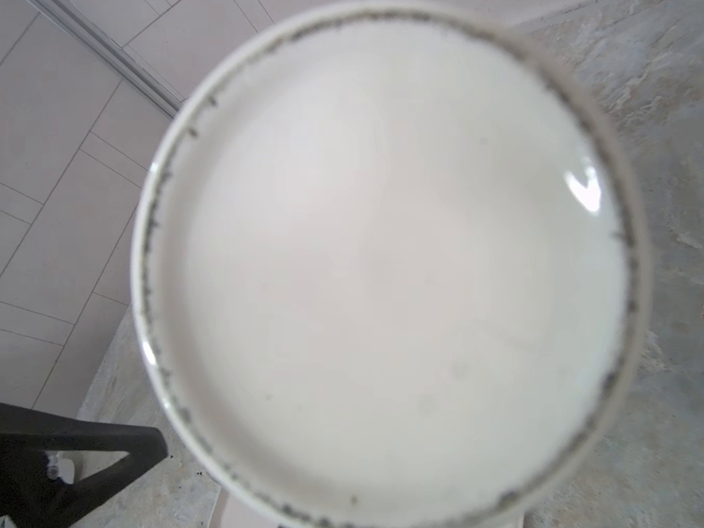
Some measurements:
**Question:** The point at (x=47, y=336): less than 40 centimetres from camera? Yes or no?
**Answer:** no

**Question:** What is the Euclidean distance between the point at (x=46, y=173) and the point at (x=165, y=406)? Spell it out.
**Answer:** seventy-seven centimetres

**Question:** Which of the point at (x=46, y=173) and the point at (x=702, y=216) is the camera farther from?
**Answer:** the point at (x=46, y=173)

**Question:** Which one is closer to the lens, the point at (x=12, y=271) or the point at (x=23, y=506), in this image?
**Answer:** the point at (x=23, y=506)

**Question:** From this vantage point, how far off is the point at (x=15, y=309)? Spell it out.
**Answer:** sixty centimetres

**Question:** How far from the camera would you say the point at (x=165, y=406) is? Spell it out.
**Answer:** seven centimetres

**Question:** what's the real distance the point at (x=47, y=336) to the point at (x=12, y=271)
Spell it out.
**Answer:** twelve centimetres

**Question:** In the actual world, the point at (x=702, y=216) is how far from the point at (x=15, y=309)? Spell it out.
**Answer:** eighty-nine centimetres

